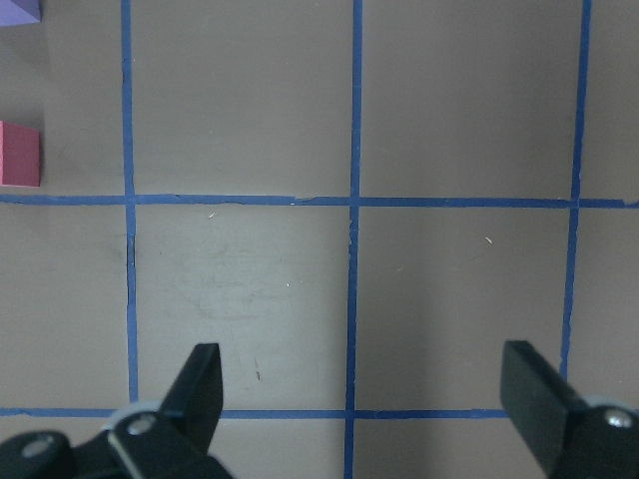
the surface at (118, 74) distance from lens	488 millimetres
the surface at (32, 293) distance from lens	506 millimetres
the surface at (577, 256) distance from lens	514 millimetres
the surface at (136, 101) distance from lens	491 millimetres
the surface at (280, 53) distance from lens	489 millimetres
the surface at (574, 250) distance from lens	514 millimetres
